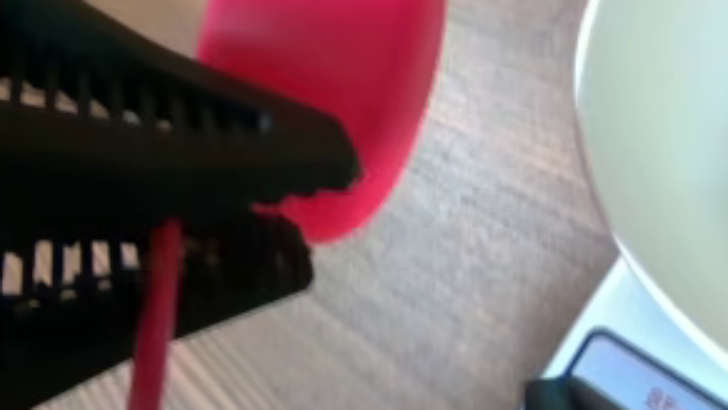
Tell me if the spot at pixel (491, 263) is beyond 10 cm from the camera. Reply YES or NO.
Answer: YES.
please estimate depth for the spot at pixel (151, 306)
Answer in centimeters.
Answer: 11.5 cm.
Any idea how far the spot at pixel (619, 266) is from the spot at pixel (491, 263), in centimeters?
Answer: 5.3 cm.
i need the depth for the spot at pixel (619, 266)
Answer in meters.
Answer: 0.262 m.
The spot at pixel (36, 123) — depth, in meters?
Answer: 0.093 m.
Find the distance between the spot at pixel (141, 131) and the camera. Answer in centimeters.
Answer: 10.6 cm.
